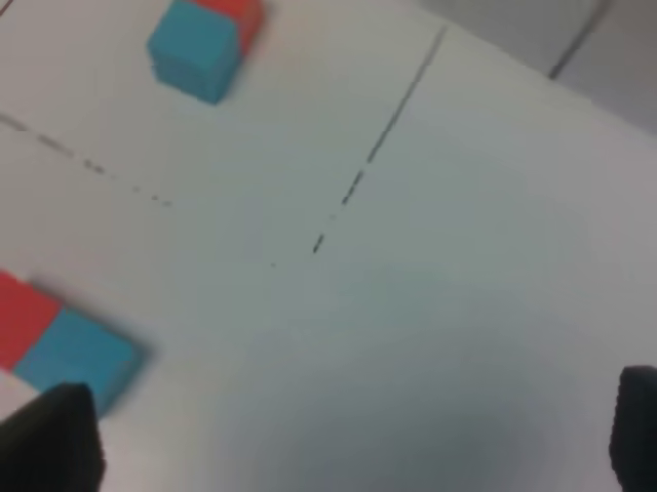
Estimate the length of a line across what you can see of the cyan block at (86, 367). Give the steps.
Real size ~ 5.0 cm
Edge pixels: (41, 337), (121, 391)
Size in the image = sqrt((121 - 41)**2 + (391 - 337)**2) = 97 px
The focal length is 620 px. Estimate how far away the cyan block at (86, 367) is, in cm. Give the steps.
Distance = focal length * real size / size in the image = 620 * 5.0 / 97 = 32.0 cm
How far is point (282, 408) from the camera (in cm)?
35.3
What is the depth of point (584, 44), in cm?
41.2
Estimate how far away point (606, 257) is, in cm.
42.3
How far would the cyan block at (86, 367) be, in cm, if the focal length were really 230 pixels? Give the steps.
Distance = focal length * real size / size in the image = 230 * 5.0 / 97 = 11.9 cm
